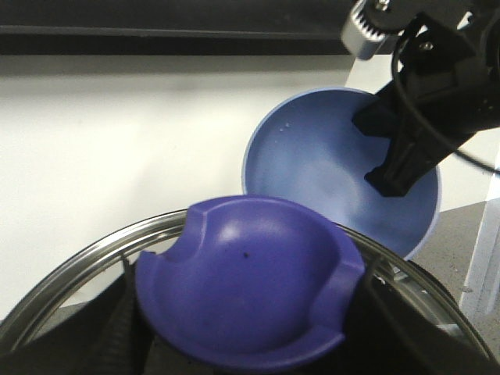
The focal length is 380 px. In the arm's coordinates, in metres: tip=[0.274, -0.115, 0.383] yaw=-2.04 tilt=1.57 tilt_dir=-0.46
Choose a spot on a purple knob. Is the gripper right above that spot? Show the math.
Purple knob: at (242, 301)
Spot straight below the gripper: (249, 281)
Offset right in the picture ≈ -0.002 m
Offset up in the picture ≈ -0.012 m
Picture right, in the arm's axes = (cos(yaw), sin(yaw)) = (cos(-2.04), sin(-2.04)) = (-0.452, -0.892)
Picture up, in the arm's axes = (-sin(yaw), cos(yaw)) = (0.892, -0.452)
Move = offset right × picture right + offset up × picture up = -0.002 × (-0.452, -0.892) + (-0.012) × (0.892, -0.452) = (-0.010, 0.007) m
New position = tip + move = (0.274, -0.115) + (-0.010, 0.007) = (0.264, -0.108) m
Distance to move = √((-0.010)² + 0.007²) = 0.012 m
Lined up (within 0.02 m)? 0.012 < 0.02, so yes
